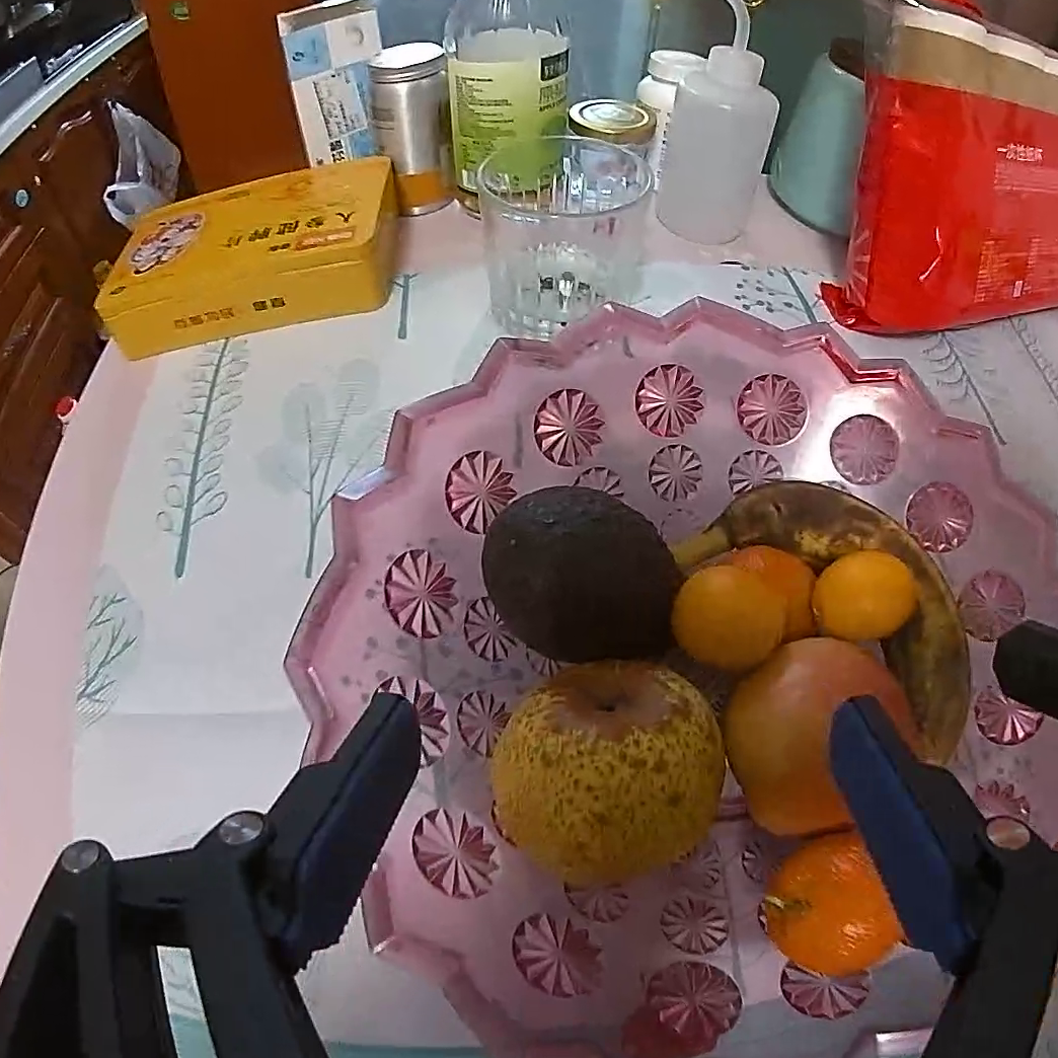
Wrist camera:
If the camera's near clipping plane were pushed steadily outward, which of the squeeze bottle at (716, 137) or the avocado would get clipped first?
The avocado
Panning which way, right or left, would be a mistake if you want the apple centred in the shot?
Left
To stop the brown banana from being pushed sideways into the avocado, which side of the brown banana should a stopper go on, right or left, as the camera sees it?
Left
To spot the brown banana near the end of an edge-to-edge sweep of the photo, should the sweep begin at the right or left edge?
Left
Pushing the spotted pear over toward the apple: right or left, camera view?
Right
